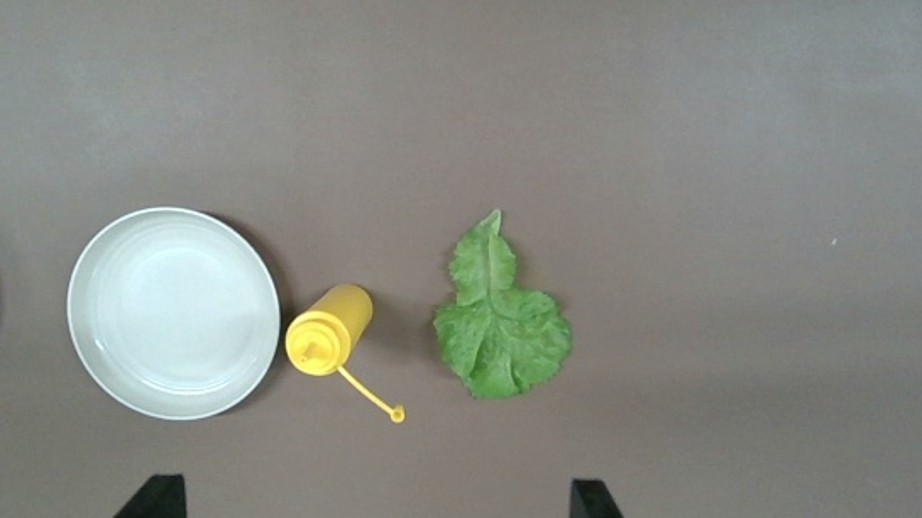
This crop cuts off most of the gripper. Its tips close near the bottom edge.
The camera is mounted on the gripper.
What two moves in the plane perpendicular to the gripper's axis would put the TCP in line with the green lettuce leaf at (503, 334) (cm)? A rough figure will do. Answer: Right by 8 cm, down by 6 cm
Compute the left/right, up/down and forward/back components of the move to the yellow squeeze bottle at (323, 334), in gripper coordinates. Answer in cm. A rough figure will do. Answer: Left by 6 cm, down by 3 cm, forward by 29 cm
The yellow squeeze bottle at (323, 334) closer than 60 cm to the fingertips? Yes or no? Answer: Yes
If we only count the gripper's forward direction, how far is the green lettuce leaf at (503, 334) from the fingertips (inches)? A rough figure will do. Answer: ~17 in
